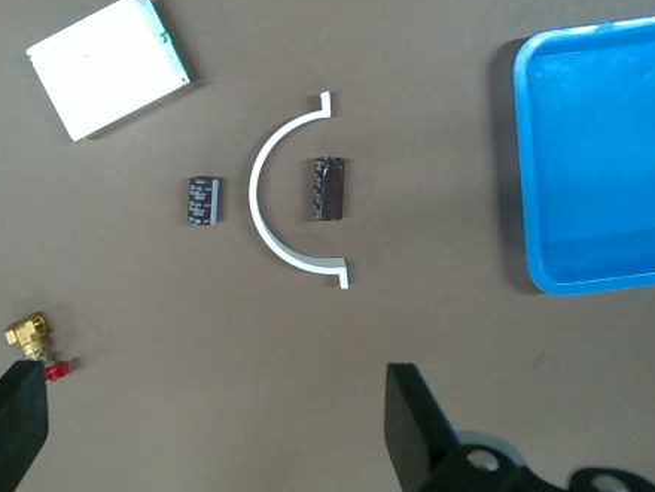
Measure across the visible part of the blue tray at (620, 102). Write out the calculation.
Real size ≈ 26.3 cm
Edges: (616, 21), (636, 287)
Size in the image = √((636 - 616)² + (287 - 21)²) = 267 px
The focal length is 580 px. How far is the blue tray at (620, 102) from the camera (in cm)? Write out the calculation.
Depth = focal length × real size / size in the image = 580 × 26.3 / 267 = 57.1 cm
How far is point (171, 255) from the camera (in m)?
0.61
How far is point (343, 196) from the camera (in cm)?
57.8
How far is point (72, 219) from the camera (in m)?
0.61
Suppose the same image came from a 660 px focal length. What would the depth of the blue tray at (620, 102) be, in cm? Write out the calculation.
Depth = focal length × real size / size in the image = 660 × 26.3 / 267 = 65.0 cm
